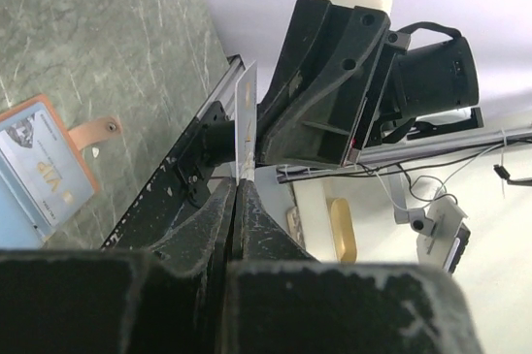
Give me a length estimate for the white VIP card at pixel (32, 144).
0.091 m
How far does the camera sit from the white VIP card at pixel (32, 144)?
0.304 m
